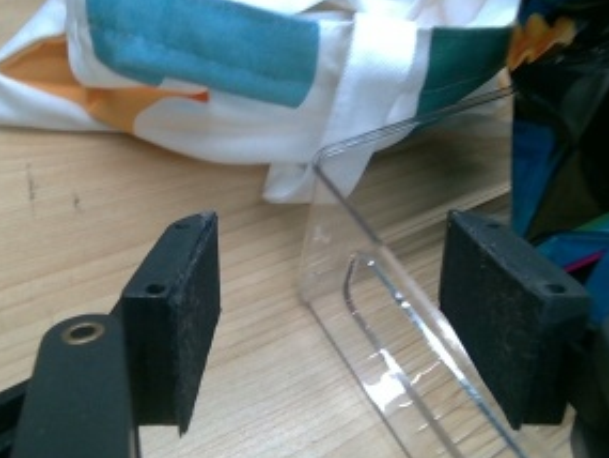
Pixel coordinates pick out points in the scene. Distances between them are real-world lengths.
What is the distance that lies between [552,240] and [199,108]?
0.495 feet

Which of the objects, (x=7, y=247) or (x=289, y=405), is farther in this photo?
(x=7, y=247)

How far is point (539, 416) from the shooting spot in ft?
0.255

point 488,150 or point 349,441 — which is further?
point 488,150

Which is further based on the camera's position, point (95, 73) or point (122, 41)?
point (95, 73)

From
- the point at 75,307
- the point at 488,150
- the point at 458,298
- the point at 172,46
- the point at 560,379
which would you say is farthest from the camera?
the point at 488,150

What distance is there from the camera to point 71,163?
0.251 meters

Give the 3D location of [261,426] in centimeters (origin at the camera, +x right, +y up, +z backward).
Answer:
(-1.6, -7.4, -17.3)

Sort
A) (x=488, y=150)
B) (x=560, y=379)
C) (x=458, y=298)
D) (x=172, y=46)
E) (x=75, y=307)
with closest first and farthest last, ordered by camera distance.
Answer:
(x=560, y=379) → (x=458, y=298) → (x=172, y=46) → (x=75, y=307) → (x=488, y=150)

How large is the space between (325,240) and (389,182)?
4.02 inches

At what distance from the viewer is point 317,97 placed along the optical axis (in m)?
0.179

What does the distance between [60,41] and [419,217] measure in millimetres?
218

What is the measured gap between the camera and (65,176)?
24.4cm

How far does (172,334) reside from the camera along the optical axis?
7.1 centimetres

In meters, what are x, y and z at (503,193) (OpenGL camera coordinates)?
(0.117, 0.021, -0.279)

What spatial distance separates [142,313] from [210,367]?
12.4cm

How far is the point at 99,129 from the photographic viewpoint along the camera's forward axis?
26.2 centimetres

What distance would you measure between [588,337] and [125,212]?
210 millimetres

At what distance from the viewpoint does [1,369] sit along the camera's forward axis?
174 millimetres

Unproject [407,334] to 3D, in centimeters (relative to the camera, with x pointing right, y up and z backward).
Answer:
(4.4, -4.6, -20.5)

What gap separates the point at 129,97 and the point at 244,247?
9.2cm

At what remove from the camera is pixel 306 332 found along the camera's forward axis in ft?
0.658

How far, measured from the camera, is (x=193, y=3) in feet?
0.534
